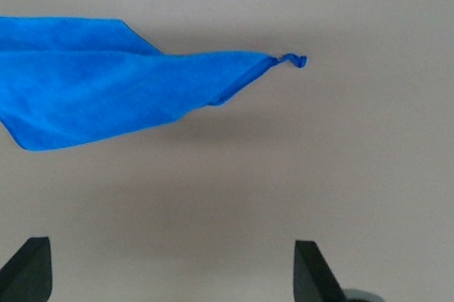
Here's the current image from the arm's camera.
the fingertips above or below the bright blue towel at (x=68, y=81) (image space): below
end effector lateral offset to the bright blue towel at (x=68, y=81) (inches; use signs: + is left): 5.3
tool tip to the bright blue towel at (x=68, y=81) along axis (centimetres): 30.3
